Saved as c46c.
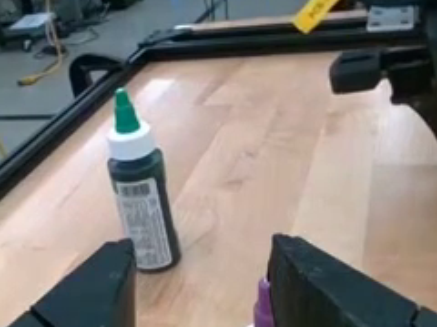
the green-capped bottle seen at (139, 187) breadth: 33 mm
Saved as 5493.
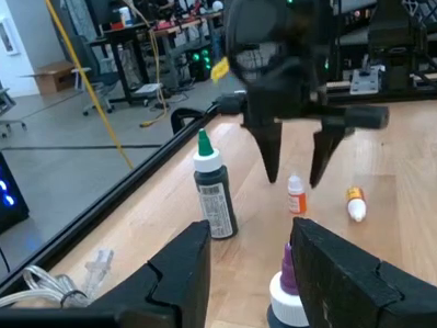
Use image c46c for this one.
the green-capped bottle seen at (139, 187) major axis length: 123 mm
